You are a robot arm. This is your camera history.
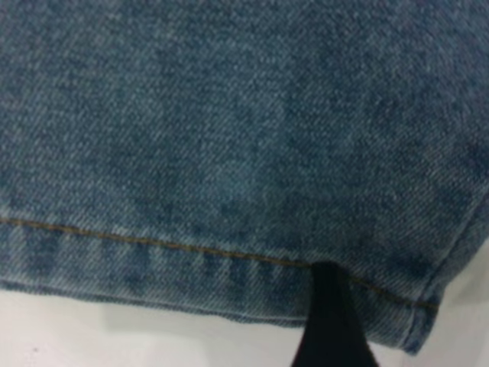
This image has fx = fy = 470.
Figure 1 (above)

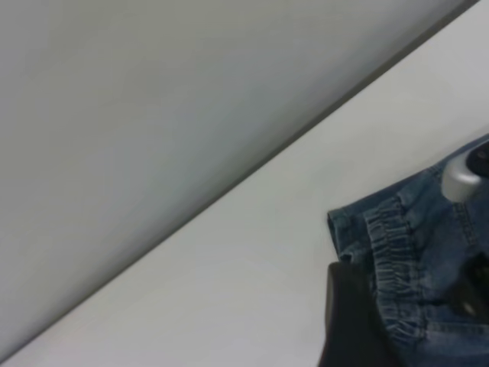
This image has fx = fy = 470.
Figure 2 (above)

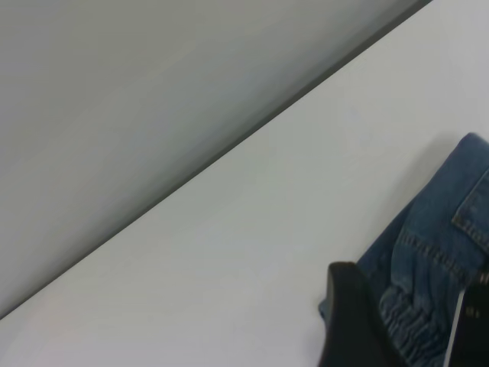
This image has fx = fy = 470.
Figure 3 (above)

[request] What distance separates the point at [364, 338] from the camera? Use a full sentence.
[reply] The camera's distance to the point at [364, 338] comes out to 8.9 centimetres.
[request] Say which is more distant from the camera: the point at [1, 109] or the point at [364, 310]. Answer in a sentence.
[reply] Seen from the camera, of the point at [1, 109] and the point at [364, 310] the further one is the point at [1, 109].
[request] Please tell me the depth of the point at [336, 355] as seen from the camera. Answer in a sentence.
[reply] The camera sees the point at [336, 355] at a depth of 8.4 centimetres.
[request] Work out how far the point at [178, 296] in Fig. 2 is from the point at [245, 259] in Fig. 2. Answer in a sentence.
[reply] The Euclidean distance from the point at [178, 296] in Fig. 2 to the point at [245, 259] in Fig. 2 measures 8.2 centimetres.
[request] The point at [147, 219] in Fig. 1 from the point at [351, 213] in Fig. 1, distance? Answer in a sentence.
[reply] The distance of the point at [147, 219] in Fig. 1 from the point at [351, 213] in Fig. 1 is about 5.3 centimetres.
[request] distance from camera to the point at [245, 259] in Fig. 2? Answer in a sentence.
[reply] The distance between the lens and the point at [245, 259] in Fig. 2 is 48.2 centimetres.
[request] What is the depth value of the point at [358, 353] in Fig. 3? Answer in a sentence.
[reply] Seen from the camera, the point at [358, 353] in Fig. 3 lies at a depth of 8.4 centimetres.
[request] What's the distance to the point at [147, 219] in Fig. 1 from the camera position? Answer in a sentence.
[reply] Seen from the camera, the point at [147, 219] in Fig. 1 lies at a depth of 12.1 centimetres.
